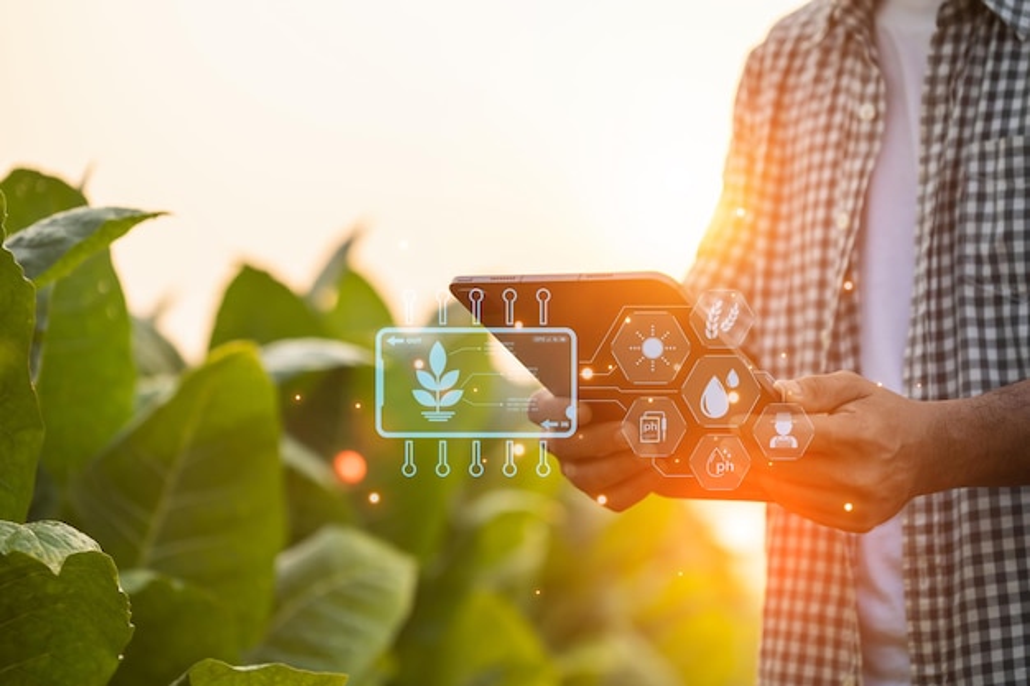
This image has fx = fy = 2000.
Q: For a two-finger grasp, how wide is the green leaf seen at x=198, y=486, in m? Leave out the unit.
A: 0.17
Q: Guess the length of the digital tablet. I need it in m. Leave out the unit.
A: 0.25
Q: Checking: how far is the digital tablet from my camera right now, in m? Leave out the unit.
A: 1.27
